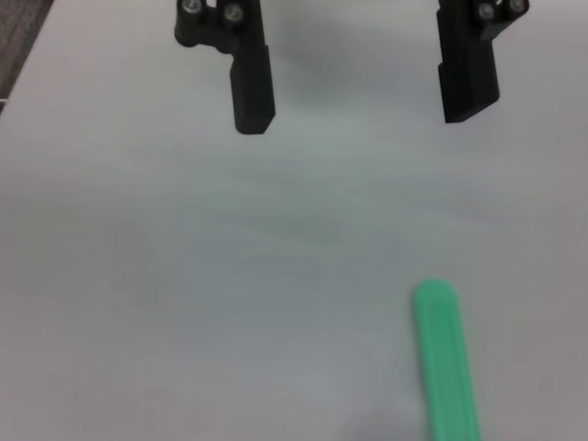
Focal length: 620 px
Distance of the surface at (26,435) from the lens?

Approximately 20.4 centimeters.

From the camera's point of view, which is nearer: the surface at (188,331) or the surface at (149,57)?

Going with the surface at (188,331).

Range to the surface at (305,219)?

About 23.5 centimeters.

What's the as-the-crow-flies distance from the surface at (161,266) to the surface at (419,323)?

roughly 9.5 centimeters

